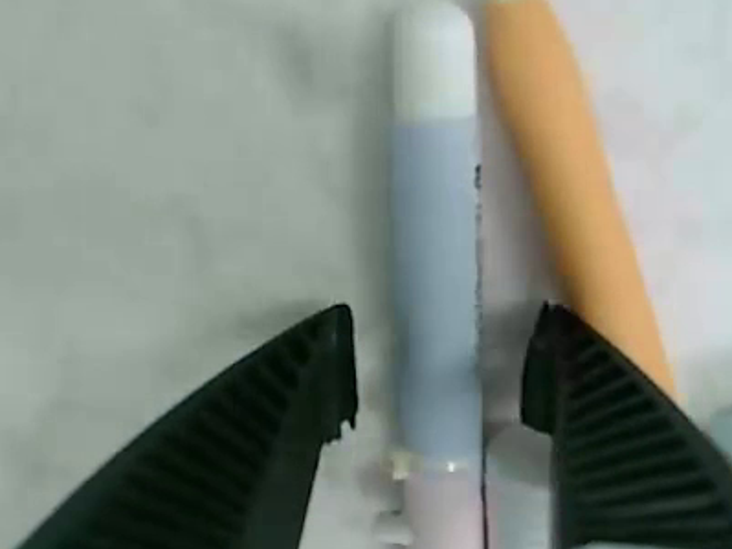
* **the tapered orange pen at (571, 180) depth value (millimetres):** 114
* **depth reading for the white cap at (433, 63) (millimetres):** 110
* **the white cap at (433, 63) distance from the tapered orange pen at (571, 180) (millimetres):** 25
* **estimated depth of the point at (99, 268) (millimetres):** 120
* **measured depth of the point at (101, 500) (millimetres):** 92
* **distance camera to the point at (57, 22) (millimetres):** 110
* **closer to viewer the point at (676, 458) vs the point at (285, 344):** point at (676, 458)
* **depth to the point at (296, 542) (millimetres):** 111
